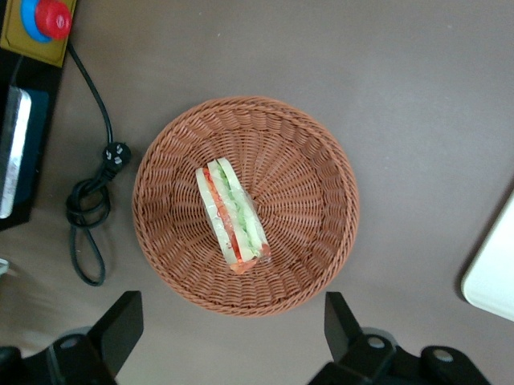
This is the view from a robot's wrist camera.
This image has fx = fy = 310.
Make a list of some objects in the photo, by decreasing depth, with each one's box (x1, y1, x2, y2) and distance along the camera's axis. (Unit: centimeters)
- white plastic tray: [462, 192, 514, 321], 46.5 cm
- black power cable: [66, 42, 131, 286], 46.2 cm
- brown wicker basket: [133, 97, 359, 317], 43.1 cm
- wrapped sandwich: [196, 158, 271, 274], 35.8 cm
- red emergency stop button: [35, 0, 71, 40], 34.3 cm

